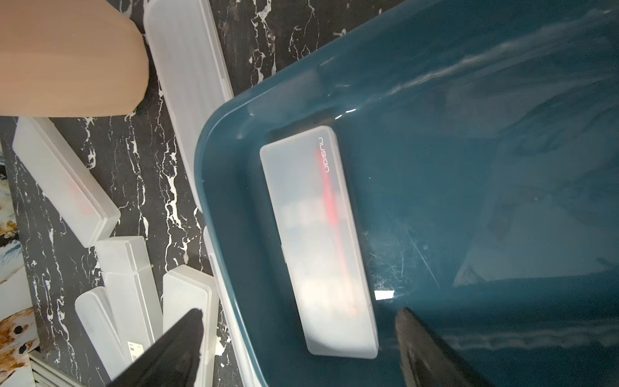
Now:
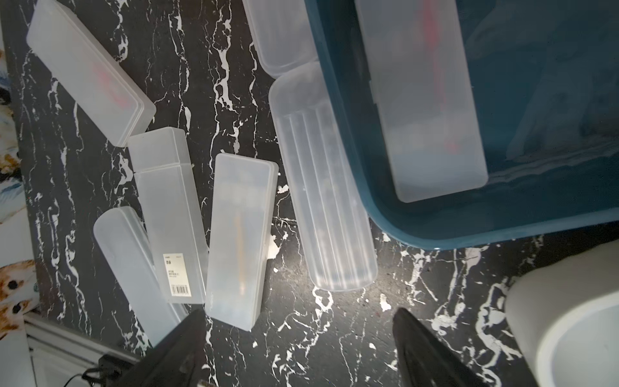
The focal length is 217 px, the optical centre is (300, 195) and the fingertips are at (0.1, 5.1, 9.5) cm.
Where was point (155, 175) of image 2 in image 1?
[118, 278]
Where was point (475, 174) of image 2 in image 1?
[365, 346]
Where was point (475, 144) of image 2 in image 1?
[365, 315]
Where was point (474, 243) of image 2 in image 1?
out of view
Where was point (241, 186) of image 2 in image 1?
[185, 303]
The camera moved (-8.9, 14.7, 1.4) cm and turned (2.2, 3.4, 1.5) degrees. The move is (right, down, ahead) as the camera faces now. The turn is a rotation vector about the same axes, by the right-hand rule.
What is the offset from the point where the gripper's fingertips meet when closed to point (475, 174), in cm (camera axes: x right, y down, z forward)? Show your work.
In image 1: (365, 346)
Lens distortion: small
Without the rotation = (365, 346) rotated by (-2.2, -3.4, -1.5) degrees = (357, 354)
Shift in y = 354 − 174 = 180 px
Pixels from centre = 354 − 195 = 159 px
Depth = (focal length × move down − pixels from centre × move ahead) / shift = (217 × 14.7 − 159 × 1.4) / 180 = (3189.9 − 222.6) / 180 = 2967.3 / 180 = 16.5 cm
Right of the camera = (x − centre x) × depth / focal length = (475 − 300) × 16.5 / 217 = 13.3 cm
Down from the camera = (y − centre y) × depth / focal length = (174 − 195) × 16.5 / 217 = -1.6 cm
Offset = (right, down, depth) − fingertips = (13.3, -1.6, 16.5) − (0.1, 5.1, 9.5) = (13.2, -6.7, 7.0) cm
Would the fingertips close on that exact spot? no
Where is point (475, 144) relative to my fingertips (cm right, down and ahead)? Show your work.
In image 1: (365, 315)
Lens distortion: small
Without the rotation = (365, 315) rotated by (-2.2, -3.4, -1.5) degrees = (356, 322)
Shift in y = 322 − 144 = 178 px
Pixels from centre = 322 − 195 = 127 px
Depth = (focal length × move down − pixels from centre × move ahead) / shift = (217 × 14.7 − 127 × 1.4) / 178 = (3189.9 − 177.8) / 178 = 3012.1 / 178 = 16.9 cm
Right of the camera ≈ 13.7 cm
Down from the camera ≈ -3.7 cm
Offset = (right, down, depth) − fingertips = (13.7, -3.7, 16.9) − (0.1, 5.1, 9.5) = (13.6, -8.8, 7.4) cm
Would the fingertips close on that exact spot? no
